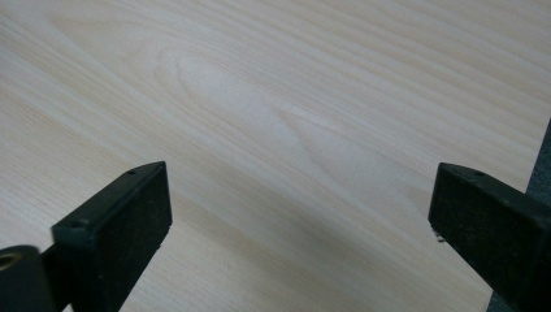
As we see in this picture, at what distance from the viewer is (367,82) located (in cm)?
17.3

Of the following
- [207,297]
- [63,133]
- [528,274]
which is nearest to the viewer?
[528,274]

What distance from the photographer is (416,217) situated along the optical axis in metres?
0.153

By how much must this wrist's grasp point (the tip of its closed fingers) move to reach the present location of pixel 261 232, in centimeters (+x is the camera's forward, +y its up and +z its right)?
(3.8, -3.4, -1.6)

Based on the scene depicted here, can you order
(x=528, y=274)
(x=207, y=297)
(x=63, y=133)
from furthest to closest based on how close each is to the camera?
(x=63, y=133) > (x=207, y=297) > (x=528, y=274)

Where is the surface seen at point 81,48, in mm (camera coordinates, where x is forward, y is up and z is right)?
(178, 68, -123)

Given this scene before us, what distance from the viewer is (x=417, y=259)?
0.482 feet

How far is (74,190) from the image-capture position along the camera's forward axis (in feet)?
0.508

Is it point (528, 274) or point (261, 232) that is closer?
point (528, 274)

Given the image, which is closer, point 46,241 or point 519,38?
point 46,241

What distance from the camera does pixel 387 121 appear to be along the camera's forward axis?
0.547 feet

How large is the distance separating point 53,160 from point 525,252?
0.206m

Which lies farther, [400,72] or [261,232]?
[400,72]

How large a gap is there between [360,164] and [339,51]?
7.4 centimetres

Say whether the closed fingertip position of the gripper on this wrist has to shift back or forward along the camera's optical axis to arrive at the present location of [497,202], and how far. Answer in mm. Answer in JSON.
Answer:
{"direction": "back", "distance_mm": 44}

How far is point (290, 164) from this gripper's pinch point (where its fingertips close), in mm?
47

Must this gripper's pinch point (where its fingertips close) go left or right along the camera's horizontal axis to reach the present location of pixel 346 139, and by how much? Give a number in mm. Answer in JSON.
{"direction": "right", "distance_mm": 32}

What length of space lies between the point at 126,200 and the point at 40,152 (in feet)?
0.440

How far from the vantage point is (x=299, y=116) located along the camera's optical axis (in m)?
0.167

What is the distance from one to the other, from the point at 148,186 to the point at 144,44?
0.137m

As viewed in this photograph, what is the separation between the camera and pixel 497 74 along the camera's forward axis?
0.176 metres

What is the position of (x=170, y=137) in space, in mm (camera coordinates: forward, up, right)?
(163, 11, -60)

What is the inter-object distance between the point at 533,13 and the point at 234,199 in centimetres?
23.0

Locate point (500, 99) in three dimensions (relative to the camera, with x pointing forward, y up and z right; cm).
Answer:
(17.1, 3.4, 13.8)

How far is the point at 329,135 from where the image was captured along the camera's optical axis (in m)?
0.164

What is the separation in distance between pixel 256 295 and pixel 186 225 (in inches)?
2.02

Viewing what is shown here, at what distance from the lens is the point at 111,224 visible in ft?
0.206
